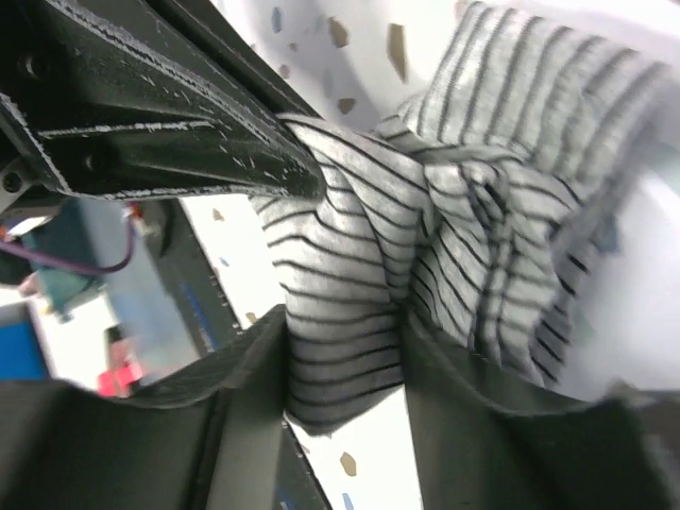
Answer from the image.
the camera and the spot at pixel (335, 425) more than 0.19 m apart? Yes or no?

no

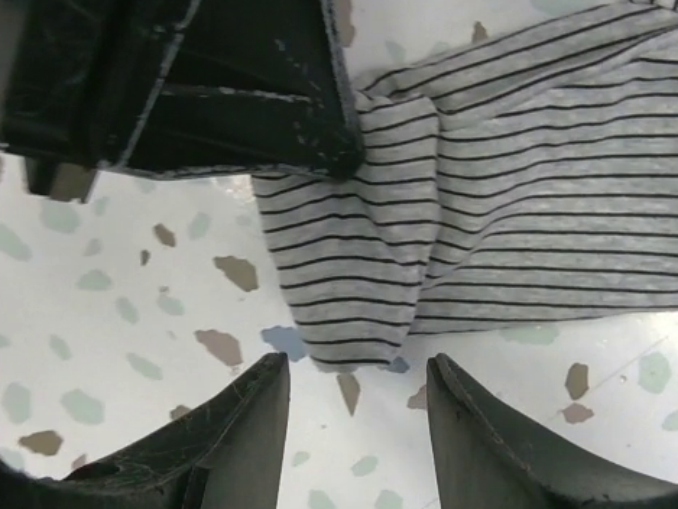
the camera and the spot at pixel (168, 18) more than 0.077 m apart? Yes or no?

yes

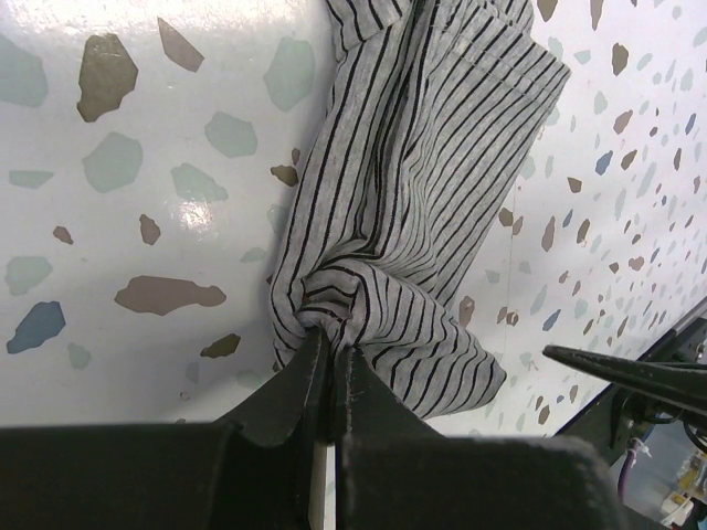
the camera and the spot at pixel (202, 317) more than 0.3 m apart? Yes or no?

no

